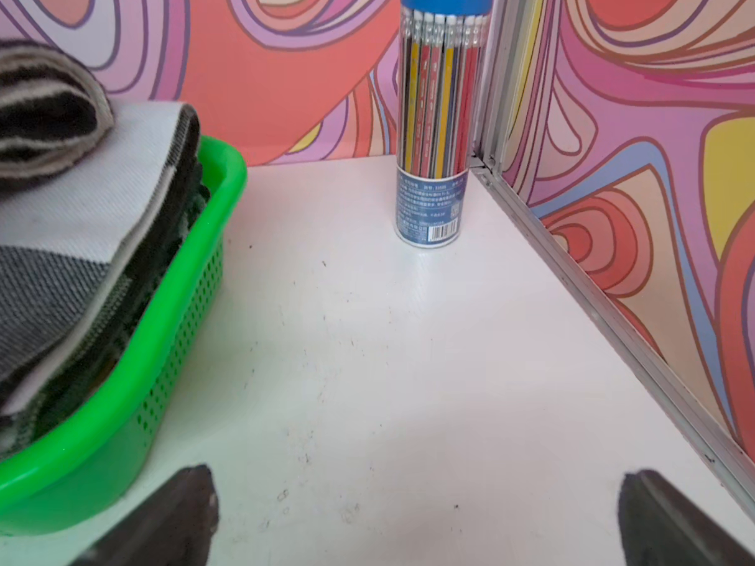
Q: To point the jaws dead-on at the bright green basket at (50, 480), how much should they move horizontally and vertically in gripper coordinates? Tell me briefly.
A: Move 13 centimeters left and 4 centimeters down.
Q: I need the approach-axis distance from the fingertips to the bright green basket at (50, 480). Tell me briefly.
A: Estimated 3 centimeters.
